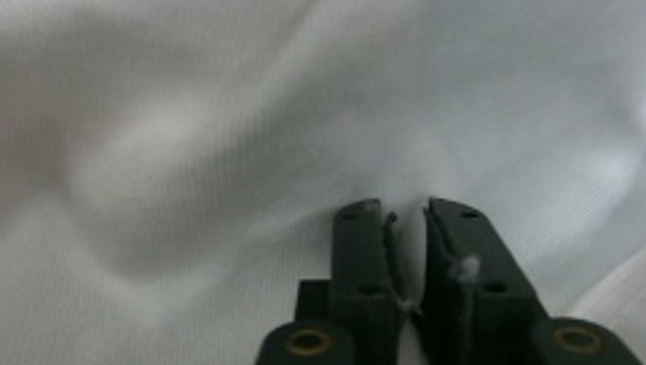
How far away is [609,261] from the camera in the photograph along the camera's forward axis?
0.332ft

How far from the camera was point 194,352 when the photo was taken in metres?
0.095

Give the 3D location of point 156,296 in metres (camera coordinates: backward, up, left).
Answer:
(-0.097, -0.019, 0.027)

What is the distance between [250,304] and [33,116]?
0.045m

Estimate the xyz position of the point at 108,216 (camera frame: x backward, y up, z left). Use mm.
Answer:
(-99, -6, 35)

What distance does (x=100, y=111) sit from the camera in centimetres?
9.3

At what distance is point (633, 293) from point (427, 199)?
43mm

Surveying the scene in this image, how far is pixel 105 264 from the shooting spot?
103 mm

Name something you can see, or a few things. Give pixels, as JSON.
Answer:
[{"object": "white fabric", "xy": [194, 87]}]

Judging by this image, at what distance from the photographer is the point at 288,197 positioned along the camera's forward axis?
9.1 cm

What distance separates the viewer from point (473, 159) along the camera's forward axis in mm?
96

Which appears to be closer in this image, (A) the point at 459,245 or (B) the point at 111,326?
(A) the point at 459,245

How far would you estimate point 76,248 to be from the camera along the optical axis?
0.337ft

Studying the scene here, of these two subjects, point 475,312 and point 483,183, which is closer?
point 475,312

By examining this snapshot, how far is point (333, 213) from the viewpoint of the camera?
93 millimetres

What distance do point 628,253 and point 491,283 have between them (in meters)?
0.045

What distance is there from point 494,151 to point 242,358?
54 mm
